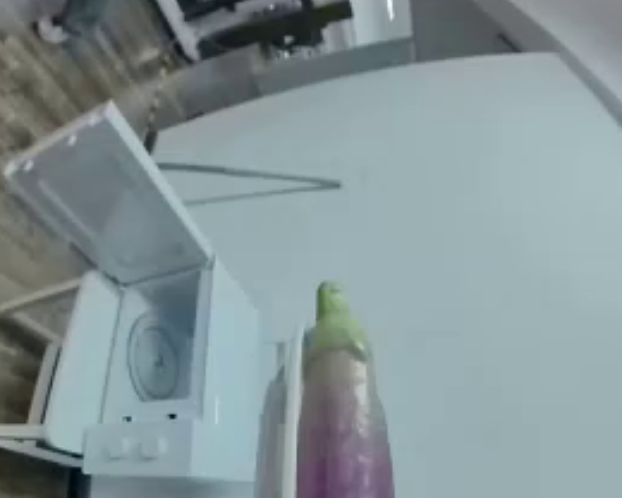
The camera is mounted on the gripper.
Which has the lower depth value, the surface at column 190, row 283 or the surface at column 123, row 422?
A. the surface at column 123, row 422
B. the surface at column 190, row 283
Answer: A
Which has the lower depth value, the surface at column 532, row 87 or the surface at column 58, row 216?
A. the surface at column 532, row 87
B. the surface at column 58, row 216
Answer: B
Which has the lower depth value, the surface at column 206, row 266 or the surface at column 372, row 104?
A. the surface at column 372, row 104
B. the surface at column 206, row 266
Answer: B
How far is the surface at column 372, row 104 to the surface at column 532, row 87?
A. 31 centimeters
B. 141 centimeters
C. 14 centimeters
D. 66 centimeters
Answer: D
How much distance separates the camera from the surface at column 247, row 245?
A. 210 centimeters
B. 63 centimeters
C. 115 centimeters
D. 34 centimeters
Answer: C
Between the surface at column 247, row 245 and the surface at column 58, row 216, how far is it?
A. 102 centimeters
B. 63 centimeters
Answer: B
